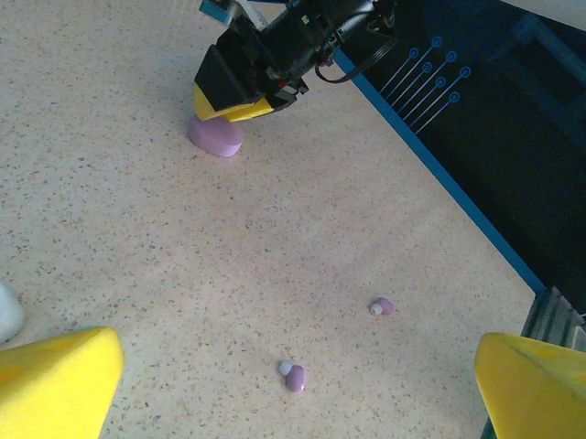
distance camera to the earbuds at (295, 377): 12 inches
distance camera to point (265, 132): 18 inches
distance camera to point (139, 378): 10 inches
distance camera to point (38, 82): 13 inches
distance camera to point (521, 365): 3 inches
